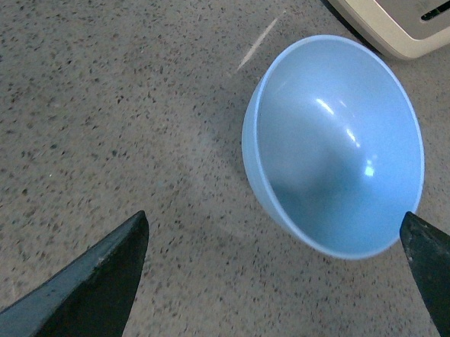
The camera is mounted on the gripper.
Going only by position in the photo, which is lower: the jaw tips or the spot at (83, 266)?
The spot at (83, 266) is lower in the photo.
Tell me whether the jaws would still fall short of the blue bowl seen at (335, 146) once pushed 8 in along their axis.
no
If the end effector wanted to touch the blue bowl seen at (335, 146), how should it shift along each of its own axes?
You'd move 0.061 m to the right, 0.038 m down and 0.127 m forward.
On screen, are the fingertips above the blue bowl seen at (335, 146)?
No.
